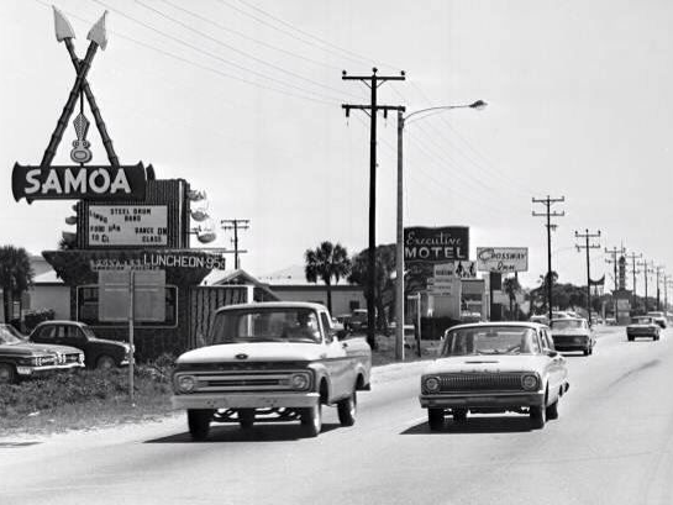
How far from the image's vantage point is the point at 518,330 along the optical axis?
1870cm

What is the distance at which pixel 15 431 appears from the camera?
18.8 metres

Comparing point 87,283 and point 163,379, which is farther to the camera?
point 87,283

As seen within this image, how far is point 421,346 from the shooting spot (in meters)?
56.6

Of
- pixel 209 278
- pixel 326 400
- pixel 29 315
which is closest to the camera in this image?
pixel 326 400

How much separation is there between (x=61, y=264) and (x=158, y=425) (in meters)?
26.0

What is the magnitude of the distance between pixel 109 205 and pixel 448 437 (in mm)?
31280

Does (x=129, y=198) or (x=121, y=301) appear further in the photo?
(x=129, y=198)

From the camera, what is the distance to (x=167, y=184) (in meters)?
47.6

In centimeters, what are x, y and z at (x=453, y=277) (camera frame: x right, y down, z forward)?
(537, 113, 5630)

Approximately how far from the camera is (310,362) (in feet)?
53.8

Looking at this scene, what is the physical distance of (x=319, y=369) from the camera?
16.5 metres

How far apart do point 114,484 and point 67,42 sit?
37.4 meters

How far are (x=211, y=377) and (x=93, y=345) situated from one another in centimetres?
2154

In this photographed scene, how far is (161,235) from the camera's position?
4399 centimetres

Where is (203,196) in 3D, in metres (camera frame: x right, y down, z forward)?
(-5.37, -2.24, 49.58)

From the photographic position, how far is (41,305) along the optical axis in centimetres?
7816

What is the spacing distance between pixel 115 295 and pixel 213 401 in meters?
8.04

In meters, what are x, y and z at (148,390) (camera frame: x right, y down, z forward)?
(-3.93, 2.90, 25.83)

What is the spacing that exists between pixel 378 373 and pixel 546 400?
63.0ft

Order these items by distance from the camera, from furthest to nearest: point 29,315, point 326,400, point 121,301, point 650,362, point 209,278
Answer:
point 29,315, point 209,278, point 650,362, point 121,301, point 326,400

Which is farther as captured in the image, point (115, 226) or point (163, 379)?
point (115, 226)

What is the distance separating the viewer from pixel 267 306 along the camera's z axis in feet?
58.2
